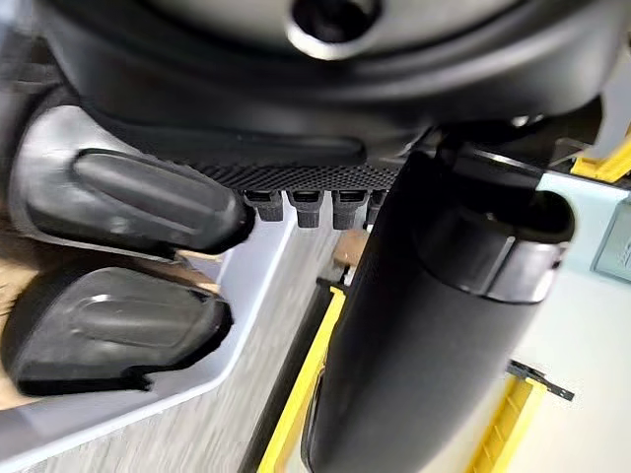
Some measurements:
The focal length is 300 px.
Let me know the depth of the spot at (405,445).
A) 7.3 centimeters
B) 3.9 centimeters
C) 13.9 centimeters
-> A
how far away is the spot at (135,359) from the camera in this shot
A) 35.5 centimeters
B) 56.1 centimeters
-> A
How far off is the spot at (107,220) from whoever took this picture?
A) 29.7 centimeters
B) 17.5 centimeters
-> A
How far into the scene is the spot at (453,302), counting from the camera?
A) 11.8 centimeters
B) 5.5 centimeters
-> B
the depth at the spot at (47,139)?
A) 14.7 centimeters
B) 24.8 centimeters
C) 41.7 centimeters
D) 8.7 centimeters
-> B
